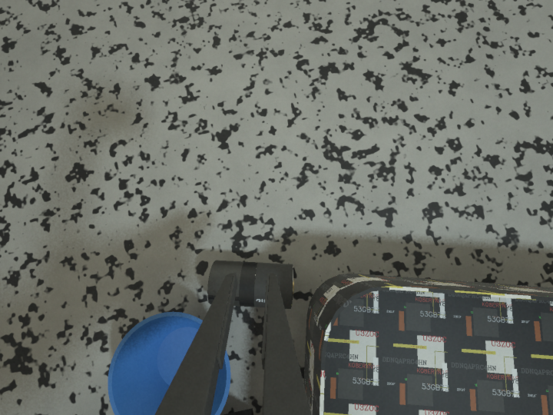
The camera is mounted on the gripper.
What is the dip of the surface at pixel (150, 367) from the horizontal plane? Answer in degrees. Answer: 61
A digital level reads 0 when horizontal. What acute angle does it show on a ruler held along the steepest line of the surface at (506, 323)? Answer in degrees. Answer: 0
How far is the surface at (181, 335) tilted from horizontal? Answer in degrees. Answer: 0
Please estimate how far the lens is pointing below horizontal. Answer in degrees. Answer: 80
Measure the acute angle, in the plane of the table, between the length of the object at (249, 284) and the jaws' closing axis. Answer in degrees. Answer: 3
